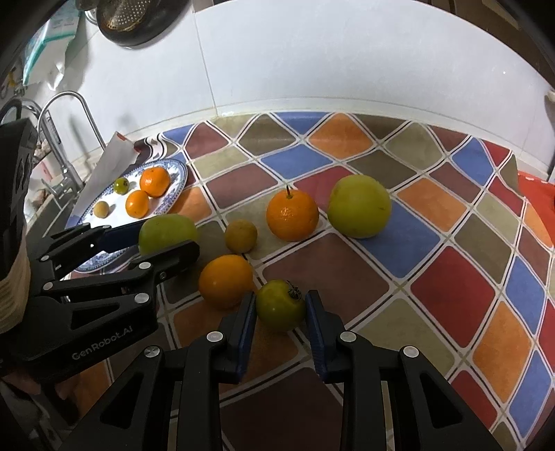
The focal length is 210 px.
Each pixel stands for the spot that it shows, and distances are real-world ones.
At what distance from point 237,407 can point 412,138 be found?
1.126ft

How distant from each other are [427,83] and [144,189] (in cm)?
41.5

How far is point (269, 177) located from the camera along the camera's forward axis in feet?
0.78

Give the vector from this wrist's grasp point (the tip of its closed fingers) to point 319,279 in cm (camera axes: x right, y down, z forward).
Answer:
(2.6, -0.8, 1.9)

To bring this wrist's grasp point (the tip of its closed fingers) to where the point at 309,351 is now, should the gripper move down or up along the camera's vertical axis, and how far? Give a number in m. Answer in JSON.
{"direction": "down", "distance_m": 0.032}

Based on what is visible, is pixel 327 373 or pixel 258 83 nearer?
pixel 327 373

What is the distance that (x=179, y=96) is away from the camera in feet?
0.94

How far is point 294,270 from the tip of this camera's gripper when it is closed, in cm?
3.0

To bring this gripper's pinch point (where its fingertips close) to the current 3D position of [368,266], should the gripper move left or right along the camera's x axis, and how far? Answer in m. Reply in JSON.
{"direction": "right", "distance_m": 0.064}

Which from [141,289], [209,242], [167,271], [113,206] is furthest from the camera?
[113,206]

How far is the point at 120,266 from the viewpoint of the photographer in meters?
0.18

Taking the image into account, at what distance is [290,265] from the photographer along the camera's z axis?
158mm

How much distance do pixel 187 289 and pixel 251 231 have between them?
0.07 meters

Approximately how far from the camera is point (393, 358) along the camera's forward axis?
2.54 inches

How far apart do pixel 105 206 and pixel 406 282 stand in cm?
37.2

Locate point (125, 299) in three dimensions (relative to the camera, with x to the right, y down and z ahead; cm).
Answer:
(-6.8, 2.7, 7.4)

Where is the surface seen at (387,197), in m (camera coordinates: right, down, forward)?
(0.079, -0.030, 0.142)

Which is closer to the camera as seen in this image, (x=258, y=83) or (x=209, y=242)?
(x=209, y=242)

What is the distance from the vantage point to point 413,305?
12.3 cm

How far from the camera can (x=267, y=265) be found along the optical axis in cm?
16.1

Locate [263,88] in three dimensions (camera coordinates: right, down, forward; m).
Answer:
(-0.025, -0.228, 0.267)

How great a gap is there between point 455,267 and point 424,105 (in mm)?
249

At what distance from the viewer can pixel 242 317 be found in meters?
0.09

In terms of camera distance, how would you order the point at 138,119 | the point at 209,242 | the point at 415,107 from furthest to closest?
1. the point at 138,119
2. the point at 415,107
3. the point at 209,242

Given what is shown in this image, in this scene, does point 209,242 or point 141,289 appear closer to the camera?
point 141,289

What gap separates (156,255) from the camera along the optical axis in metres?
0.12

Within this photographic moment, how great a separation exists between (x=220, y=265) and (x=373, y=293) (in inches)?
4.11
